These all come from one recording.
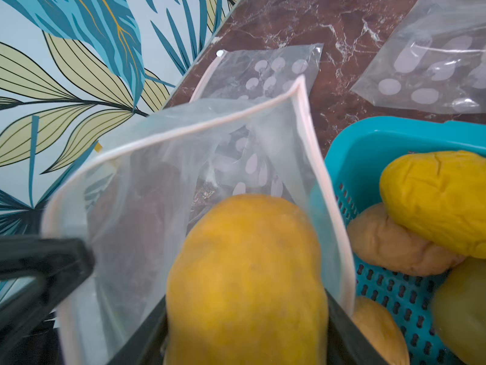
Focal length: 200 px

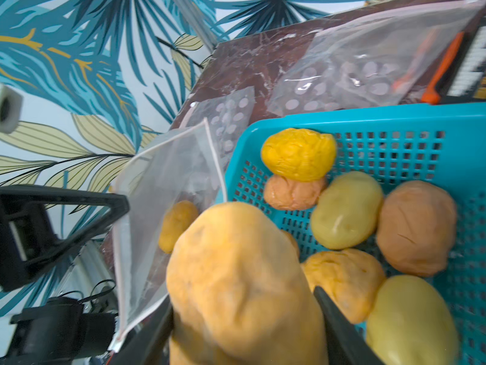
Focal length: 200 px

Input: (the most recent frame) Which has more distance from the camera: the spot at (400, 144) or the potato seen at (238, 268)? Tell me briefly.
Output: The spot at (400, 144) lies farther out.
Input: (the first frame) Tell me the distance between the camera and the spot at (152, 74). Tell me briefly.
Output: About 50.0 centimetres from the camera.
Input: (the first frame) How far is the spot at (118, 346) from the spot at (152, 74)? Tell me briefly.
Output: Close to 53.5 centimetres.
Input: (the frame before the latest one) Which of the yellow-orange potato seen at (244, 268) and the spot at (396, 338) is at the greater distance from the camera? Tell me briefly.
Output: That's the spot at (396, 338).
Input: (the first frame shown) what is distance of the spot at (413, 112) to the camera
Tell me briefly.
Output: Depth: 23.9 centimetres.
